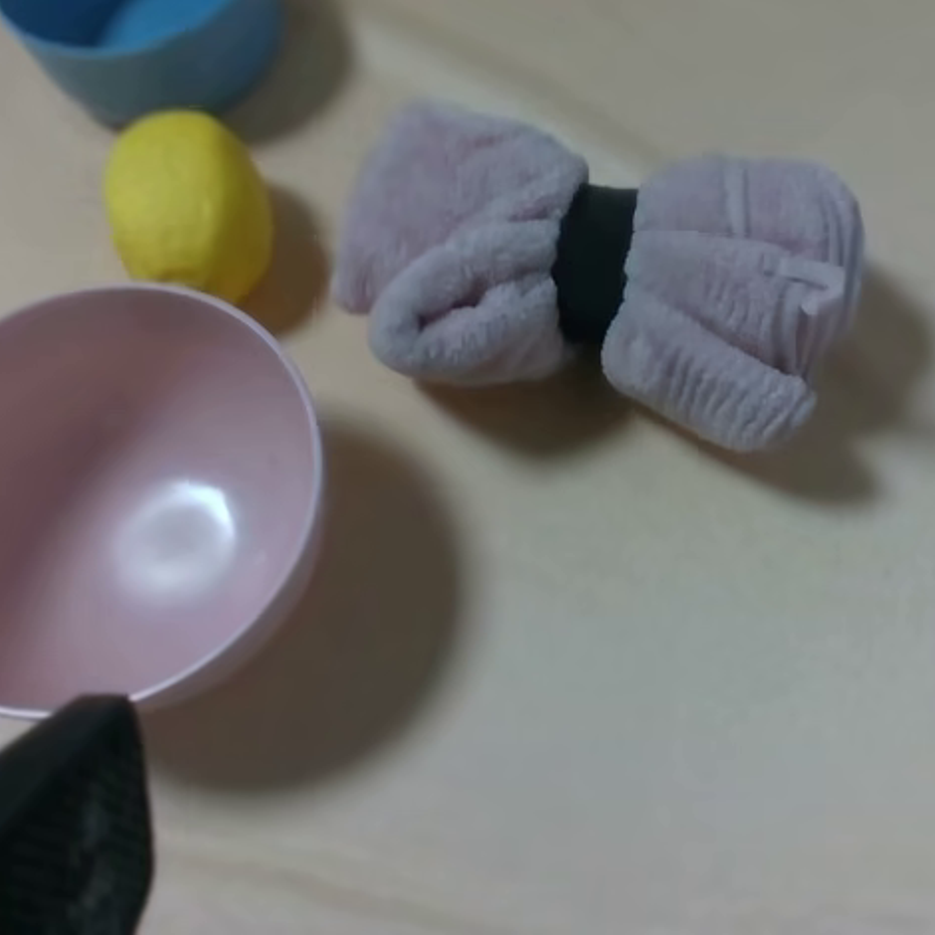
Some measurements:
gripper to the pink bowl at column 104, row 498: go left or go right?

Left.

Is the pink bowl at column 104, row 498 beyond where the jaws end up after a 15 centimetres advance along their pointing direction? (yes/no)

Yes.

